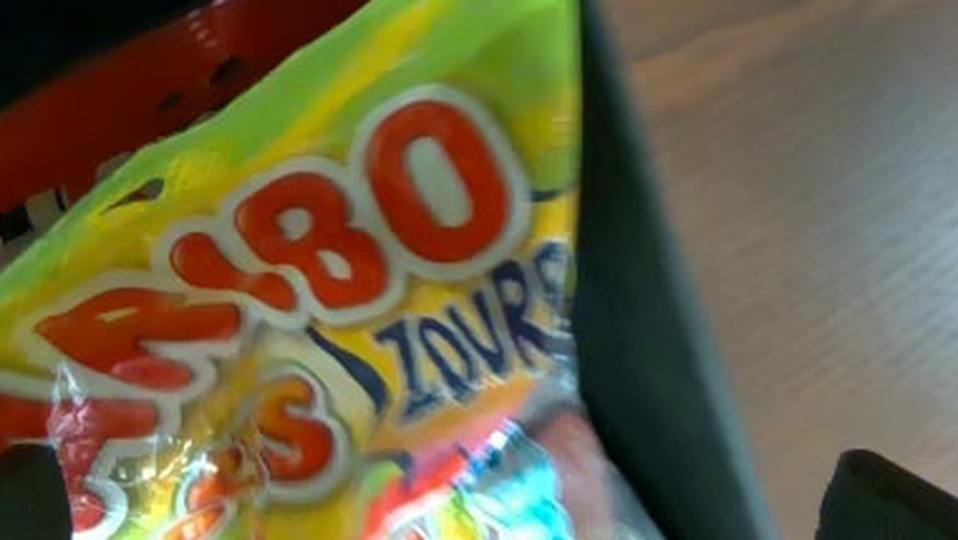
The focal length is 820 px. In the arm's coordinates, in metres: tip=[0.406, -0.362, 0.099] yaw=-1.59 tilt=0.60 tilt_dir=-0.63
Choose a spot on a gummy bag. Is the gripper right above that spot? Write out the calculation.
Gummy bag: pixel (271, 329)
Where the gripper would land: (368, 440)
Error right in the picture ≈ -0.014 m
Error up in the picture ≈ 0.017 m
Picture right, in the arm's axes = (cos(yaw), sin(yaw)) = (cos(-1.59), sin(-1.59)) = (-0.019, -1.000)
Picture up, in the arm's axes = (-sin(yaw), cos(yaw)) = (1.000, -0.019)
Move = error right × picture right + error up × picture up = -0.014 × (-0.019, -1.000) + 0.017 × (1.000, -0.019) = (0.017, 0.014) m
New position = tip + move = (0.406, -0.362) + (0.017, 0.014) = (0.423, -0.348) m
Length of the move = √(0.017² + 0.014²) = 0.022 m
Lined up (within 0.02 m)? 0.022 ≥ 0.02, so no
